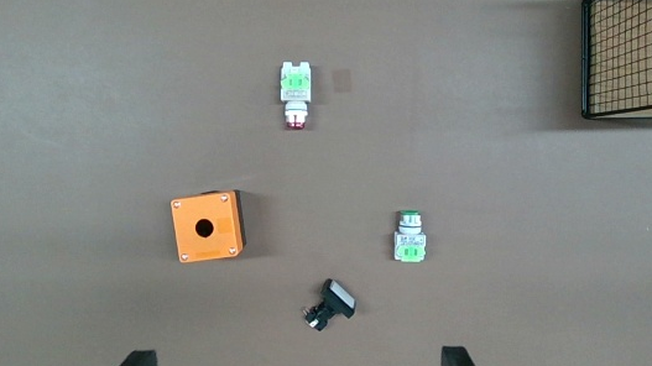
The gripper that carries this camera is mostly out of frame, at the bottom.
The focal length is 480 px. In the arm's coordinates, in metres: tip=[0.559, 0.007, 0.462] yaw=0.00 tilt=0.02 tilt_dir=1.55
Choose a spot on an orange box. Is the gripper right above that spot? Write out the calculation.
Orange box: at (207, 219)
Going straight down, the gripper lands at: (325, 202)
Gap right in the image ≈ -0.142 m
Gap up in the image ≈ -0.012 m
Image right, in the arm's axes = (cos(yaw), sin(yaw)) = (cos(0.00), sin(0.00)) = (1.000, 0.000)
Image up, in the arm's axes = (-sin(yaw), cos(yaw)) = (0.000, 1.000)
Move = gap right · image right + gap up · image up = -0.142 · (1.000, 0.000) + (-0.012) · (0.000, 1.000) = (-0.142, -0.012) m
Goal = tip + move = (0.559, 0.007) + (-0.142, -0.012) = (0.417, -0.005) m
Length of the move = √((-0.142)² + (-0.012)²) = 0.143 m
Lined up (within 0.02 m)? 0.143 ≥ 0.02, so no
